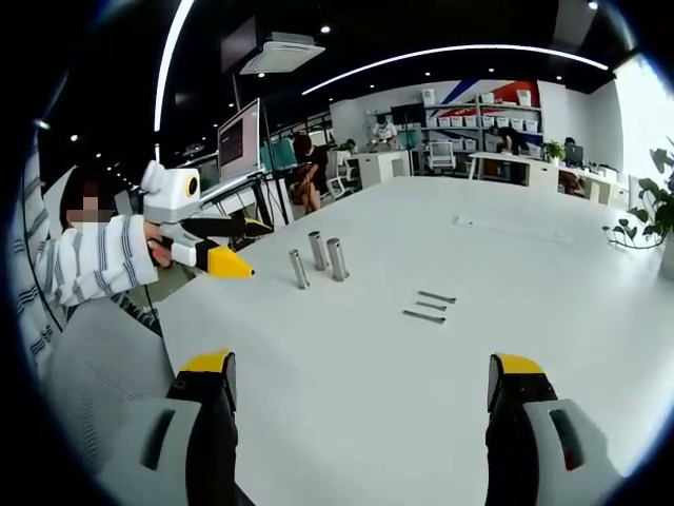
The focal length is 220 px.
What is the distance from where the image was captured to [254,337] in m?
0.255

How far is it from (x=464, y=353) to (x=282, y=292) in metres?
0.272

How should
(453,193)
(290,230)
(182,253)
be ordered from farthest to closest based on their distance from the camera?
1. (453,193)
2. (290,230)
3. (182,253)

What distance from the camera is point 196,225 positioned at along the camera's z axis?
0.244m

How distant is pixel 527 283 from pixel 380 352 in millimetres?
238

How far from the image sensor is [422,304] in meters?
0.268

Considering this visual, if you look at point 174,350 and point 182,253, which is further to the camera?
point 174,350

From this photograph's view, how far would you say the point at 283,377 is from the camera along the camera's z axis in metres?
0.199

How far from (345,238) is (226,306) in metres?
0.280

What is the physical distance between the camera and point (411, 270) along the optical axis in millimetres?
337

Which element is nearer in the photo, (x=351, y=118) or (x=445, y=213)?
(x=445, y=213)

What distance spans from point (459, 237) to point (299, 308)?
1.071 feet

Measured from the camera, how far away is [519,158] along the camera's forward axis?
2.106 meters

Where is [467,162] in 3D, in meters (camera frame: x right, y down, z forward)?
(2.581, -2.123, 4.179)

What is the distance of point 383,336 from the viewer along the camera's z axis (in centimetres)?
23.2

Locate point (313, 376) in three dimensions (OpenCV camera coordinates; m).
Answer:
(-0.038, 0.118, 0.198)

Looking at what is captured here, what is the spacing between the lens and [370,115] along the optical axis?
4.983 metres

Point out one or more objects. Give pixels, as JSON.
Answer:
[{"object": "striped sleeve", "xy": [96, 265]}]
